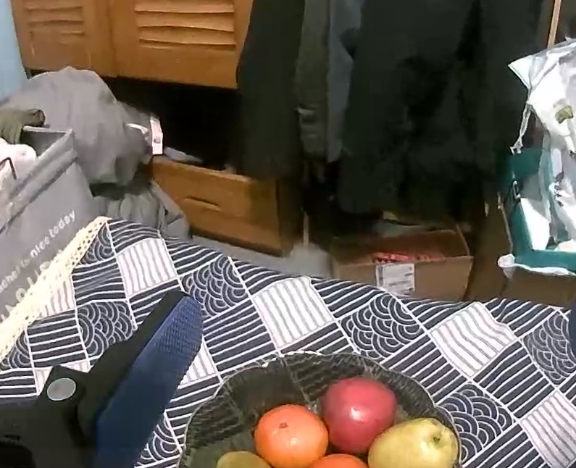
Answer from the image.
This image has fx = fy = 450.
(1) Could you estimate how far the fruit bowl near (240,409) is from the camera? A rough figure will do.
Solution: 0.44 meters, roughly.
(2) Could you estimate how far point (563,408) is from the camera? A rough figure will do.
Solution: 0.38 meters, roughly.
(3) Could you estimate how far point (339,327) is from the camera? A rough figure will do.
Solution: 0.49 meters, roughly.
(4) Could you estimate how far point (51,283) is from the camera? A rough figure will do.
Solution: 0.54 meters, roughly.
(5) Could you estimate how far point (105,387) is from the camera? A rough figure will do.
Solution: 0.08 meters, roughly.
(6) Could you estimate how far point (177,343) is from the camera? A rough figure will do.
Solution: 0.11 meters, roughly.
